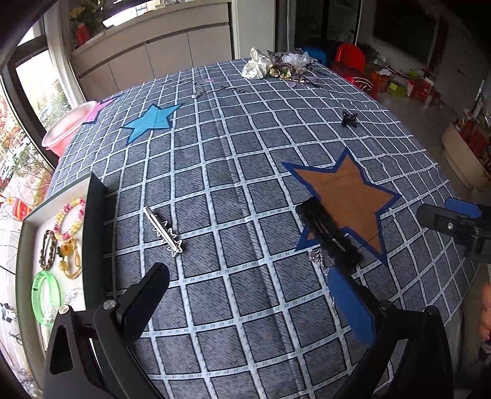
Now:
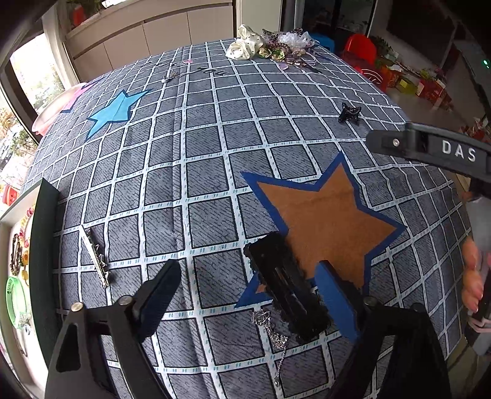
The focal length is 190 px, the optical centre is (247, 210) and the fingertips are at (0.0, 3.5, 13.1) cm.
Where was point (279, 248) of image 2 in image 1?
[318, 208]
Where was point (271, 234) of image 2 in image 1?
[311, 199]
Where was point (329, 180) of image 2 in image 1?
[341, 166]
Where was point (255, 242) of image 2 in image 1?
[303, 203]
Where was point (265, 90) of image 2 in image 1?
[283, 105]
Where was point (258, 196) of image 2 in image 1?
[296, 178]
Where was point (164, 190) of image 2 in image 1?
[225, 176]
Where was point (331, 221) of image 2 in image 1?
[347, 191]
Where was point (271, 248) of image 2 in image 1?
[314, 207]
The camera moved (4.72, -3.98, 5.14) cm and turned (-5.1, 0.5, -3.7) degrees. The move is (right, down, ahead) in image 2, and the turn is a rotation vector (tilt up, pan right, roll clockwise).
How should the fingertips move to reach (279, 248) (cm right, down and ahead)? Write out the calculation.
Match in image 1: (318, 208)
Lens distortion: small
With the camera's turn undone = (318, 208) rotated by (5.1, -0.5, 3.7) degrees = (317, 196)
Parallax in y = 196 − 248 = -52 px
Pixels from centre = 196 − 210 = -14 px
Depth = (focal length × move down − pixels from centre × move ahead) ÷ parallax = (190 × (-3.98) − (-14) × 5.14) ÷ (-52) = (-756.2 − (-71.96)) ÷ (-52) = -684.24 ÷ (-52) = 13.2 cm
Right of the camera ≈ 2.2 cm
Down from the camera ≈ 2.8 cm
From the fingertips = (right, down, depth) − fingertips = (2.2, 2.8, 13.2) − (0.0, 3.5, 13.1) = (2.2, -0.7, 0.1) cm
Is that point where the fingertips would close? maybe
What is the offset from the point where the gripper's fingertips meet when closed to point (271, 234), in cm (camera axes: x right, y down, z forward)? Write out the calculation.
Match in image 1: (311, 199)
Lens distortion: small
With the camera's turn undone = (311, 199) rotated by (5.1, -0.5, 3.7) degrees = (311, 186)
Parallax in y = 186 − 234 = -48 px
Pixels from centre = 186 − 210 = -24 px
Depth = (focal length × move down − pixels from centre × move ahead) ÷ parallax = (190 × (-3.98) − (-24) × 5.14) ÷ (-48) = (-756.2 − (-123.36)) ÷ (-48) = -632.84 ÷ (-48) = 13.2 cm
Right of the camera = (x − centre x) × depth ÷ focal length = (271 − 247) × 13.2 ÷ 190 = 1.7 cm
Down from the camera = (y − centre y) × depth ÷ focal length = (234 − 210) × 13.2 ÷ 190 = 1.7 cm
From the fingertips = (right, down, depth) − fingertips = (1.7, 1.7, 13.2) − (0.0, 3.5, 13.1) = (1.7, -1.8, 0.1) cm
Is that point where the fingertips would close? maybe
